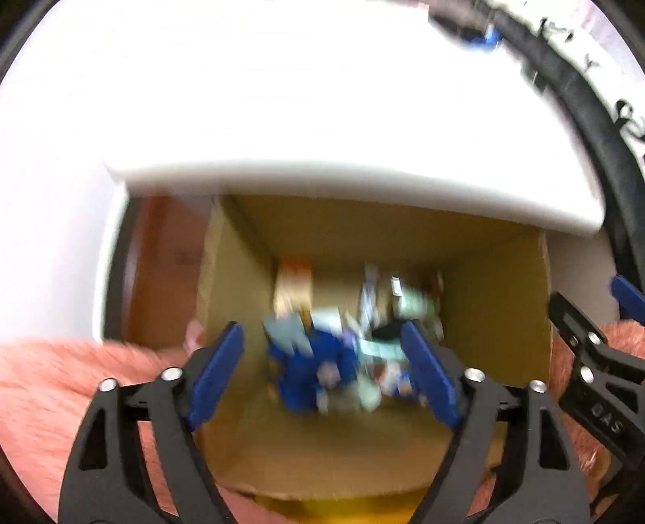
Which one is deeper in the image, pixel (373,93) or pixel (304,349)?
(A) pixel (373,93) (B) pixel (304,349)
(B)
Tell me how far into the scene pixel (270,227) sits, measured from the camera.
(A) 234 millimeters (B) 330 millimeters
(B)
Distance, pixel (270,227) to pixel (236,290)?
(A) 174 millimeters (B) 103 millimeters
(B)
